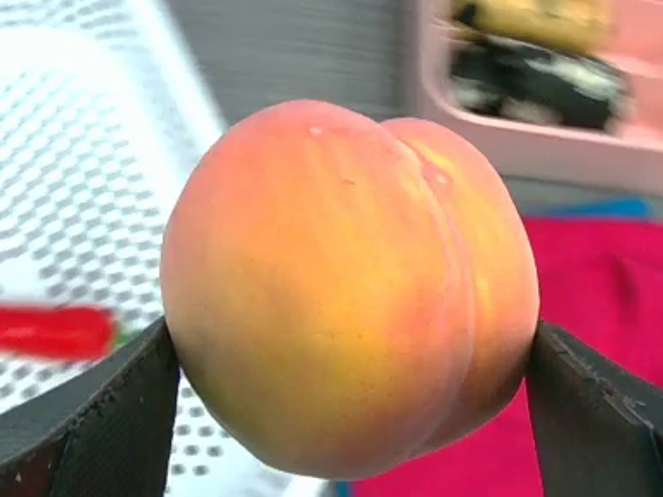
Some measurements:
> Which is the more distant of the spot at <442, 473> and the spot at <87, 44>?
A: the spot at <87, 44>
B: the spot at <442, 473>
A
> depth of the spot at <217, 47>
A: 44.9 centimetres
B: 23.7 centimetres
A
> Tell me if the spot at <573, 206> is beyond 20 centimetres from the camera.
A: Yes
B: No
A
> The spot at <286, 161> nearer to the lens than the spot at <123, 59>?
A: Yes
B: No
A
